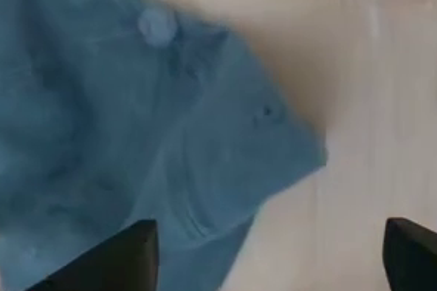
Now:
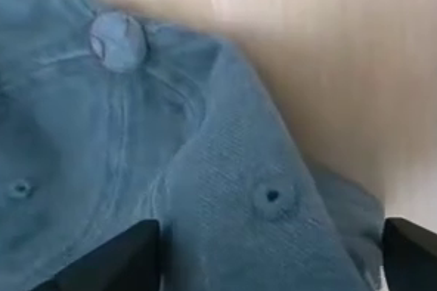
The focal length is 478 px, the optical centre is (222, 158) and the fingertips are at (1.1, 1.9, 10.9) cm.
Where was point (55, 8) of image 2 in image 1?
[114, 2]
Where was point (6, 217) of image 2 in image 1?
[54, 152]
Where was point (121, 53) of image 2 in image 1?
[161, 34]
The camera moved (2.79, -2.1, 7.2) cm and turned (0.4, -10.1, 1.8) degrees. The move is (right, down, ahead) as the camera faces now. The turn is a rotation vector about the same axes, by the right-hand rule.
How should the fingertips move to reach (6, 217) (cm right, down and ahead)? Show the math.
Same point in image 1: (54, 152)
Lens distortion: small
Without the rotation = (54, 152) rotated by (-0.4, 10.1, -1.8) degrees = (144, 159)
Parallax in x = 144 - 6 = 138 px
Pixels from centre = 144 - 222 = -78 px
Depth = (focal length * move right - pixels from centre * move ahead) / parallax = (478 * 2.79 - (-78) * 7.2) / 138 = (1333.62 - (-561.6)) / 138 = 1895.22 / 138 = 13.7 cm
Right of the camera = (x - centre x) * depth / focal length = (6 - 222) * 13.7 / 478 = -6.2 cm
Down from the camera = (y - centre y) * depth / focal length = (217 - 158) * 13.7 / 478 = 1.7 cm
Offset = (right, down, depth) - fingertips = (-6.2, 1.7, 13.7) - (1.1, 1.9, 10.9) = (-7.3, -0.2, 2.8) cm
Between the fingers? no
